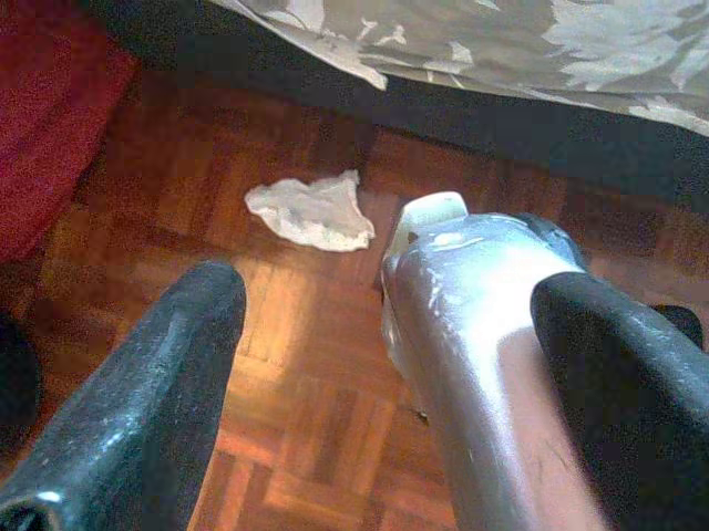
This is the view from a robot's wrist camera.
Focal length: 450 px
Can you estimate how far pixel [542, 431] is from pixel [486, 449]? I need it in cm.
1.1
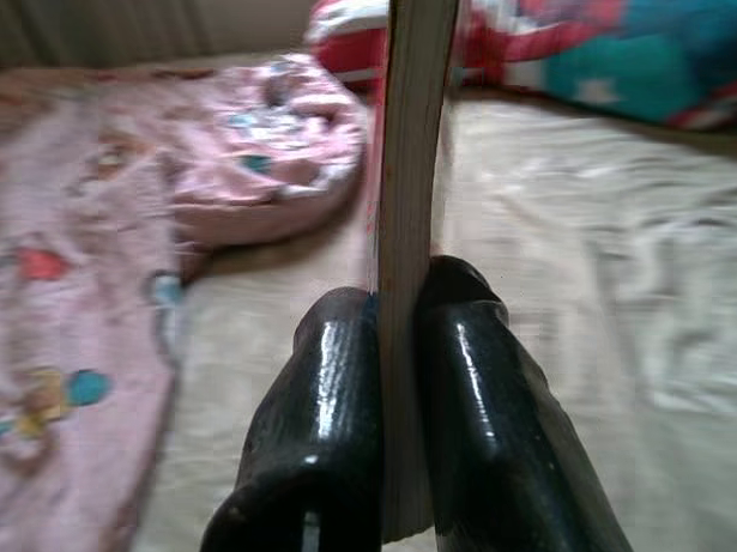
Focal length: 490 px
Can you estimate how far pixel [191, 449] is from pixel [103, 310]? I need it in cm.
20.7
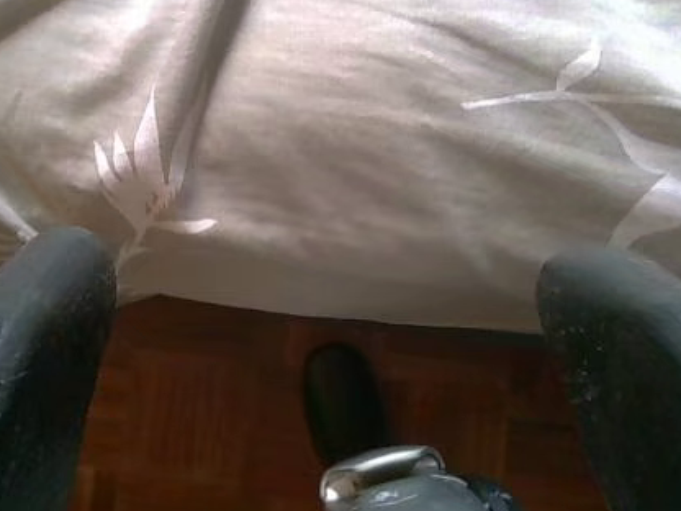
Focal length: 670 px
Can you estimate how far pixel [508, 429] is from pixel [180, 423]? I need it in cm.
34.3
